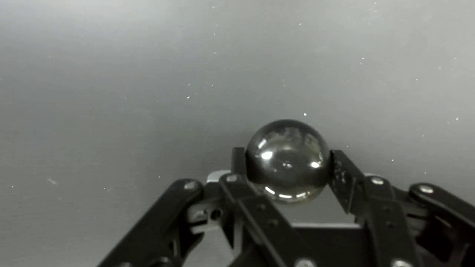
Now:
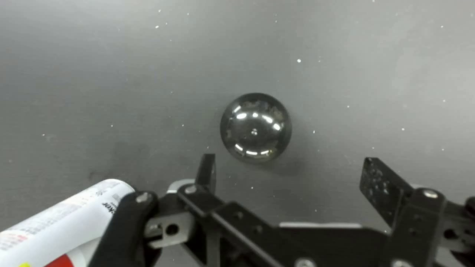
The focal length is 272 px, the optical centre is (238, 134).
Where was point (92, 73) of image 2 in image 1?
[140, 138]
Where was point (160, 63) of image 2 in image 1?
[194, 125]
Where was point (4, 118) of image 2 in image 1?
[71, 178]
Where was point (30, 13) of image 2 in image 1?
[83, 95]
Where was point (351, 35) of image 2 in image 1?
[346, 91]
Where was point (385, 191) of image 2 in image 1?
on the gripper
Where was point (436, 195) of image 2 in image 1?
on the gripper
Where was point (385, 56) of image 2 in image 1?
[374, 105]
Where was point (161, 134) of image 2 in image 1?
[200, 180]
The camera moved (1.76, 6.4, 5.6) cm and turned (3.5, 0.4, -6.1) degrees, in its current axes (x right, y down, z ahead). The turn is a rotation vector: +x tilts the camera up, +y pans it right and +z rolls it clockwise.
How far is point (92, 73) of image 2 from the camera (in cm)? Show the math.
In image 1: (140, 138)
Lens distortion: small
With the camera's turn undone = (140, 138) rotated by (-3.5, -0.4, 6.1) degrees = (137, 144)
Parallax in y = 144 - 73 = 71 px
Pixels from centre = 144 - 134 = 10 px
Depth = (focal length * move down - pixels from centre * move ahead) / parallax = (272 * 6.4 - 10 * 5.6) / 71 = (1740.8 - 56) / 71 = 1684.8 / 71 = 23.7 cm
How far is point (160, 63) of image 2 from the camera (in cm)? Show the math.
In image 1: (194, 125)
Lens distortion: small
With the camera's turn undone = (194, 125) rotated by (-3.5, -0.4, 6.1) degrees = (192, 137)
Parallax in y = 137 - 63 = 74 px
Pixels from centre = 137 - 134 = 3 px
Depth = (focal length * move down - pixels from centre * move ahead) / parallax = (272 * 6.4 - 3 * 5.6) / 74 = (1740.8 - 16.8) / 74 = 1724 / 74 = 23.3 cm
